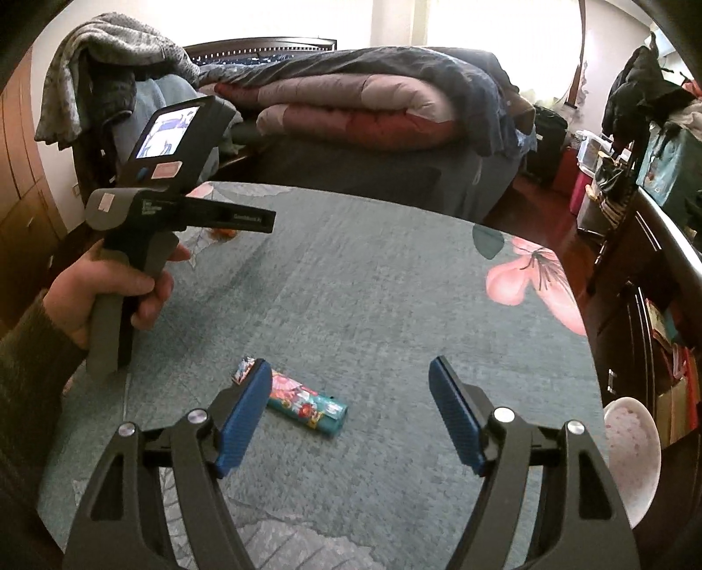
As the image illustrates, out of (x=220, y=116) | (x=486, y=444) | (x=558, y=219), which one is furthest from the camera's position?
(x=558, y=219)

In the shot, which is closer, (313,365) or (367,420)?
(367,420)

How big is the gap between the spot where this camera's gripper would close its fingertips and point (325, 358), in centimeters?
6.3

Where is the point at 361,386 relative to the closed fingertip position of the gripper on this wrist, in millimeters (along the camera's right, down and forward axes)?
(4, 28, 45)

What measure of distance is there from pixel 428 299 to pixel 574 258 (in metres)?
1.631

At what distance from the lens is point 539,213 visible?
1.545m

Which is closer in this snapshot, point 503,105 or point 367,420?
point 367,420

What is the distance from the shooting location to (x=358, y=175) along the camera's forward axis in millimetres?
560

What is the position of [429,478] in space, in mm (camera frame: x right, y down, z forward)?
(46, 113, 131)

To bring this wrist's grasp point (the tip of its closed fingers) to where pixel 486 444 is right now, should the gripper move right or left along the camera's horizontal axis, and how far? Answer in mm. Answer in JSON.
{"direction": "right", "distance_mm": 37}

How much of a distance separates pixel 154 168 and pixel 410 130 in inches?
17.17

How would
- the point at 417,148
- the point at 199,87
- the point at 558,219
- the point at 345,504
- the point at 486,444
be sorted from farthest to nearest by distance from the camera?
the point at 558,219 > the point at 199,87 > the point at 417,148 > the point at 345,504 > the point at 486,444

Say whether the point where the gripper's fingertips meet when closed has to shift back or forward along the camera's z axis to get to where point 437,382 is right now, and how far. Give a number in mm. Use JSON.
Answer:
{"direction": "back", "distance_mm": 27}

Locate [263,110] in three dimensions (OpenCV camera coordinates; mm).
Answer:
(-265, -533, 635)

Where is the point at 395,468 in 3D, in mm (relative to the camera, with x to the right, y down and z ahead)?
(25, 107, 136)

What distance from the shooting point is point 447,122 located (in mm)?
403

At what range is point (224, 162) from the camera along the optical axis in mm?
658

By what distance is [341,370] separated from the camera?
182mm

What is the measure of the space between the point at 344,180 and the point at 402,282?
0.431 m

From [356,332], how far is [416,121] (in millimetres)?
410

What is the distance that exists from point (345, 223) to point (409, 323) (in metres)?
0.149

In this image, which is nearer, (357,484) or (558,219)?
(357,484)

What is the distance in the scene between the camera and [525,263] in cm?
27.9

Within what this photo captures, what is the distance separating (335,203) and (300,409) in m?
0.264

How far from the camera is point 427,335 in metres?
0.205

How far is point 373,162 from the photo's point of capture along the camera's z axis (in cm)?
52.1

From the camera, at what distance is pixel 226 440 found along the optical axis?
0.206 ft
